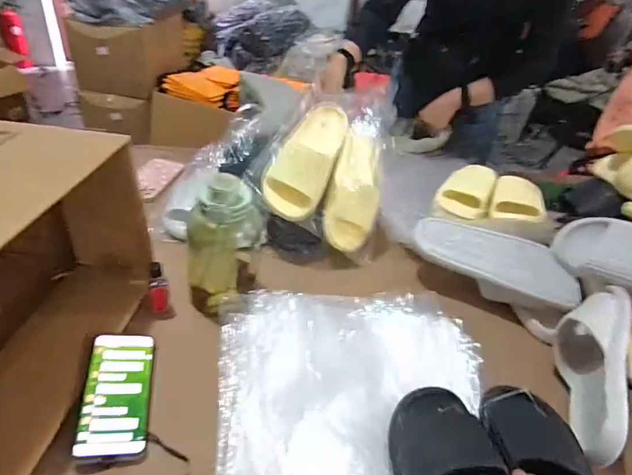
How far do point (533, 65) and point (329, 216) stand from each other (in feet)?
2.564

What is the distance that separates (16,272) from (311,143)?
51.2cm

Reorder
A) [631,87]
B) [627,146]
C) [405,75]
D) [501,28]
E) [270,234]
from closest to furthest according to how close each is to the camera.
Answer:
[270,234] → [627,146] → [501,28] → [405,75] → [631,87]

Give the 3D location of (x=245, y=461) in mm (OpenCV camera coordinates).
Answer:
(-80, 252, 476)

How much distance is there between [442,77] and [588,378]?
0.870 meters

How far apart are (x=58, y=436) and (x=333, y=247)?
0.492 m

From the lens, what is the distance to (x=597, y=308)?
24.93 inches

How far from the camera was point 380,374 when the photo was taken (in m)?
0.589

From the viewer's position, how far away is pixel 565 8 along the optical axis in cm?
104.1

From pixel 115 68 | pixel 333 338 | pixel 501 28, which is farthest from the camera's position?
pixel 115 68

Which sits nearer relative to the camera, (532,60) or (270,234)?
(270,234)

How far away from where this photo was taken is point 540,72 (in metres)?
1.122

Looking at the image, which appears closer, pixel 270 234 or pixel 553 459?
pixel 553 459

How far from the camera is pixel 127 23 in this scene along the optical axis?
2194 millimetres

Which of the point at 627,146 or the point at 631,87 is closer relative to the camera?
the point at 627,146

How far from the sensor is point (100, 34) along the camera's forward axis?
2082mm

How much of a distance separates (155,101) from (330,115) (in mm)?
1772

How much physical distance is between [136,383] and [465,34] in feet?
3.701

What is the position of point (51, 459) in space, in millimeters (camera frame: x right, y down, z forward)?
(-297, 249, 465)

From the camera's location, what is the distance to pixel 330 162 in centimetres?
78.8

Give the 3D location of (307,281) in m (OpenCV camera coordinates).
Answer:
(-0.018, 0.089, 0.843)

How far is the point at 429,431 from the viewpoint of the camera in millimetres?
501

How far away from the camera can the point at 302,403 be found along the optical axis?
0.539 m
